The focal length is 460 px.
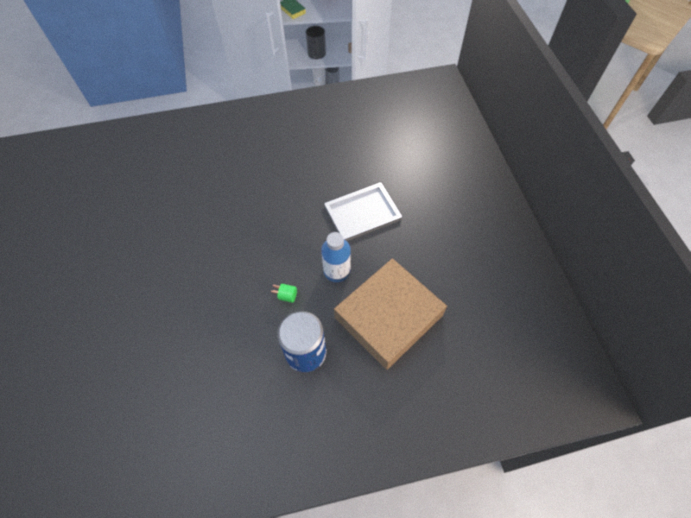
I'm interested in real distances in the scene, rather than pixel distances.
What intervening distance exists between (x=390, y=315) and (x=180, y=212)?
20.21 inches

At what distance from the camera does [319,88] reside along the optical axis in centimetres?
118.8

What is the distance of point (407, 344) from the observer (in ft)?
2.637

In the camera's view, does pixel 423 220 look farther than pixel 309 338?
Yes

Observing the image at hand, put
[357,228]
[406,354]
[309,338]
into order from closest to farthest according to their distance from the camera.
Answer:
[309,338] → [406,354] → [357,228]

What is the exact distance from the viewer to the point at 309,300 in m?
0.894

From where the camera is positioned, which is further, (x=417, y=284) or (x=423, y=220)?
(x=423, y=220)

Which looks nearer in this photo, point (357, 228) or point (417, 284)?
point (417, 284)

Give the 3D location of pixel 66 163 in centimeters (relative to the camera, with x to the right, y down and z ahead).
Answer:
(-64.7, -22.2, 107.2)

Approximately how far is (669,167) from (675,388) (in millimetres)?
1875

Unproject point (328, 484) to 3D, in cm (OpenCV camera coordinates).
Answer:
(-2.7, 36.0, 73.5)

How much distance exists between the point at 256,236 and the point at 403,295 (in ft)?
1.108

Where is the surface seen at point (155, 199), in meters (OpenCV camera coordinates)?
(-0.420, -0.130, 1.018)

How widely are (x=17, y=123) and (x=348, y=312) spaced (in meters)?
2.378

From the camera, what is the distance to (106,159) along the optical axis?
3.534 ft

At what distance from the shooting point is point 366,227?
0.961m

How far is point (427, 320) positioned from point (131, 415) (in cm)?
53.8

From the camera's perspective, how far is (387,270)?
0.872 metres

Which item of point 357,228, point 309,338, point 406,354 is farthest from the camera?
point 357,228

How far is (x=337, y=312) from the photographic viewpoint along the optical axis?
32.78 inches

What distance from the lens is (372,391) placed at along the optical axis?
0.807 meters

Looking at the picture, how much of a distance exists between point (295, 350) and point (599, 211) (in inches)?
22.36

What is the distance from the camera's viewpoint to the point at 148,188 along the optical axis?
3.390 ft
